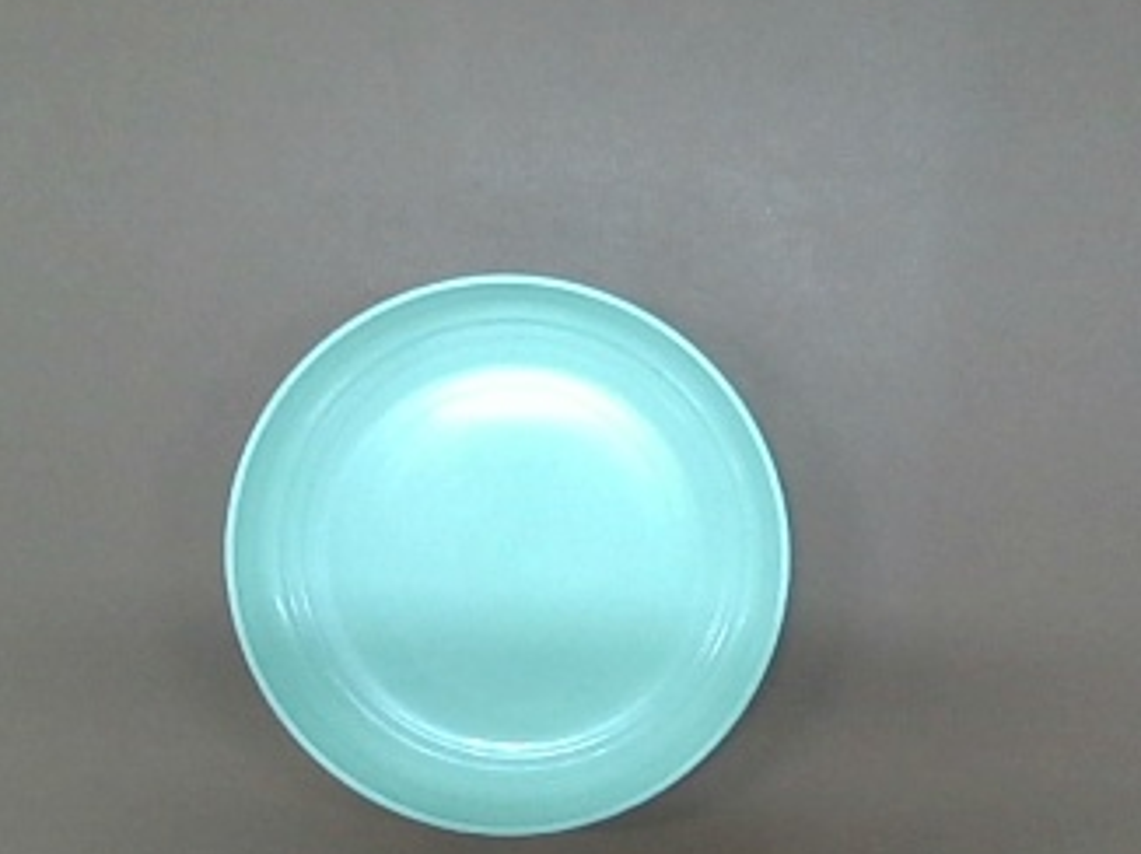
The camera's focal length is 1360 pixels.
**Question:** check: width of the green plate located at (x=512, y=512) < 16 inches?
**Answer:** yes

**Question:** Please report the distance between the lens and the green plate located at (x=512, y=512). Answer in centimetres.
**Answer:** 49.5 centimetres

